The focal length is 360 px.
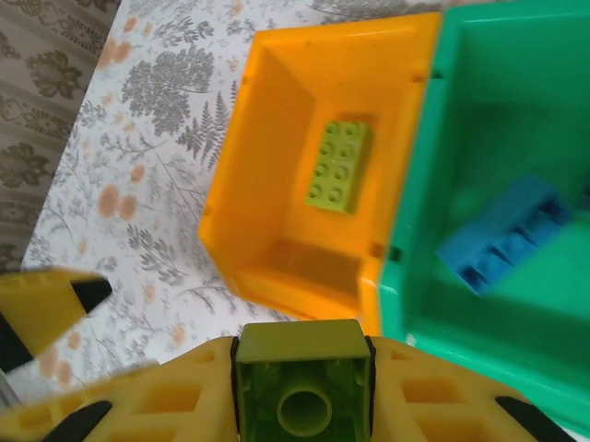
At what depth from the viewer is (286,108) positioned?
265 mm

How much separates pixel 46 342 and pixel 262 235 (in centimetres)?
15.5

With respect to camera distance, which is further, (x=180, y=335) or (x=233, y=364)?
(x=180, y=335)

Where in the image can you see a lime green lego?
(300, 345)

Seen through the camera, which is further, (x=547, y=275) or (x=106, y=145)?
(x=106, y=145)

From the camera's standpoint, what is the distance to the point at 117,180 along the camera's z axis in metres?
0.419

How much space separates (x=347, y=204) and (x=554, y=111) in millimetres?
134

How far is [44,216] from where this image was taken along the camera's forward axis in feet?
1.601

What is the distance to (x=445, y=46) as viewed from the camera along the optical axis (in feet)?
0.560

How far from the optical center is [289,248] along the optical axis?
11.15 inches

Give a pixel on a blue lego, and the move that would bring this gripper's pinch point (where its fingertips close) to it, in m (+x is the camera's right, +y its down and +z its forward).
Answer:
[502,235], offset (0.103, -0.028, 0.088)

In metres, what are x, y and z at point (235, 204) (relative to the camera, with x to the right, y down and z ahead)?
(-0.042, -0.011, 0.241)

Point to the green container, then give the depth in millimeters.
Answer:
[416,305], 195 millimeters

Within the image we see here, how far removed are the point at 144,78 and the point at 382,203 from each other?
14.93 inches

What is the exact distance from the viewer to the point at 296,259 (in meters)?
0.278

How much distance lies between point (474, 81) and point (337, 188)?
10.4 centimetres

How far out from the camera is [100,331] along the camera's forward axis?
384 mm

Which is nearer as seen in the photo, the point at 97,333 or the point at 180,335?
the point at 180,335

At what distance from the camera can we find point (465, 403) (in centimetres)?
6.2

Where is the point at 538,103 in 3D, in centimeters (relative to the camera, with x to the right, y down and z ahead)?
(14.3, -7.0, 21.1)
